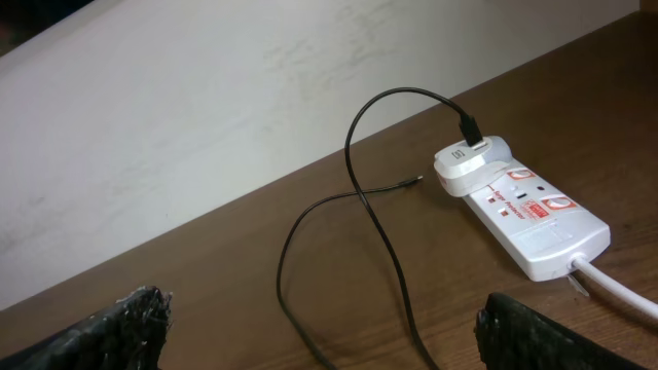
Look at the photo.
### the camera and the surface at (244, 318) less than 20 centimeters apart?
no

